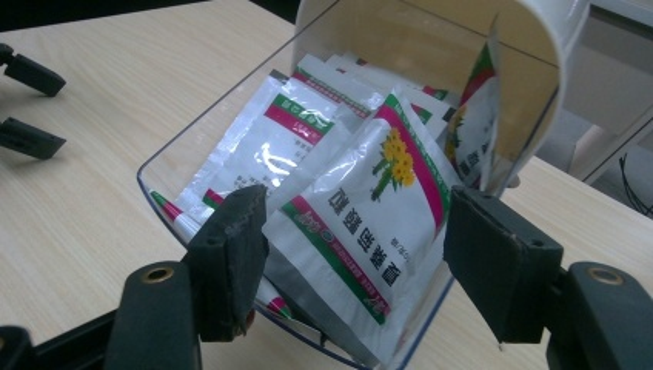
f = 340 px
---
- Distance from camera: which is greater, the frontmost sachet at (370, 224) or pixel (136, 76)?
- pixel (136, 76)
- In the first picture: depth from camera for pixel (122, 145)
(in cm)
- 30.8 centimetres
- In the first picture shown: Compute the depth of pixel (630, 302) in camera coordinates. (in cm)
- 5.6 centimetres
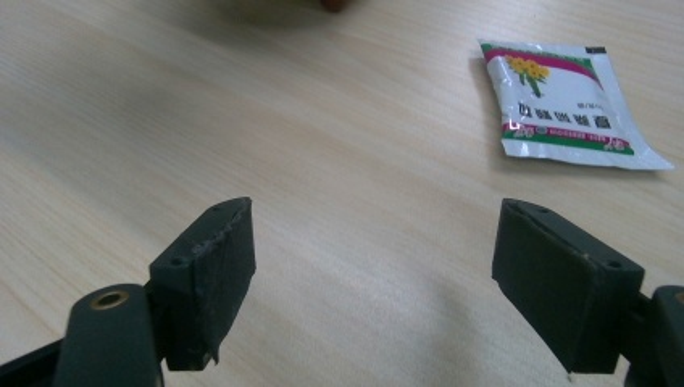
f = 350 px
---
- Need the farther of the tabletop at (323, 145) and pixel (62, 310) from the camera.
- the tabletop at (323, 145)
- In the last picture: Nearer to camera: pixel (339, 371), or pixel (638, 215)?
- pixel (339, 371)
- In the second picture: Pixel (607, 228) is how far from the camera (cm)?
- 13.6 centimetres
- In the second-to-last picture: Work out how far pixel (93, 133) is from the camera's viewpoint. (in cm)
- 31.1 centimetres
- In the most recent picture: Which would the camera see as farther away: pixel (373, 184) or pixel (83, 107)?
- pixel (83, 107)
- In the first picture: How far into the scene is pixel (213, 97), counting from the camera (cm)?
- 38.5 centimetres
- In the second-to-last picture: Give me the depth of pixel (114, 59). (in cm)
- 39.6 centimetres
